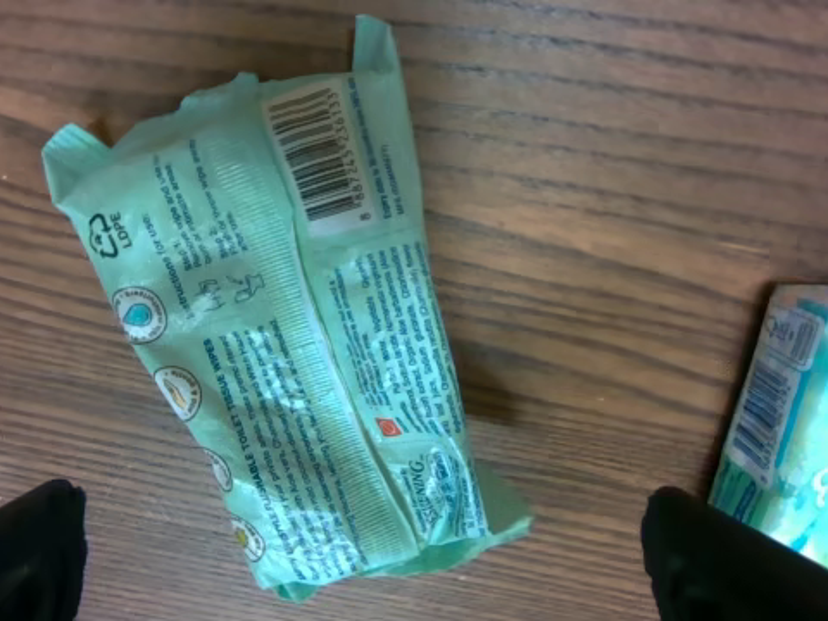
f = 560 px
Which way and how far, horizontally and vertically, to line the fingers up with the teal packet at (242, 213)? Tell me briefly. Shift 2.7cm to the left and 4.3cm up.
displacement to the small barcode at (307, 121), fingertip origin, gripper axes
Tell me briefly. It's 1.4cm to the left, 5.9cm up and 4.0cm forward.
Question for the scene: gripper goes 6.1cm ahead in its facing direction — is the teal packet at (242, 213) still beyond it? (yes/no) no
